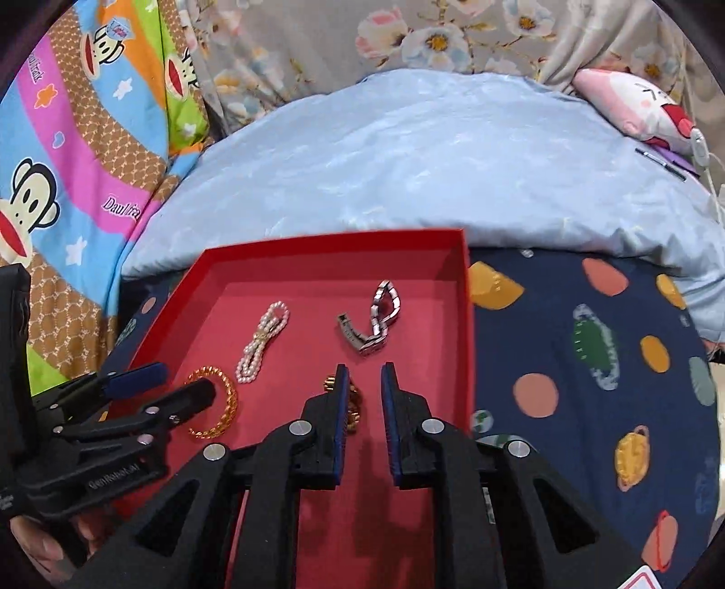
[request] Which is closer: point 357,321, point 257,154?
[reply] Point 357,321
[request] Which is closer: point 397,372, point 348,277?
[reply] Point 397,372
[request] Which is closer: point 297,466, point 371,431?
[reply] Point 297,466
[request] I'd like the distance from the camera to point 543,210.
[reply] 20.1 cm
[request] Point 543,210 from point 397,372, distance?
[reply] 18.8 cm
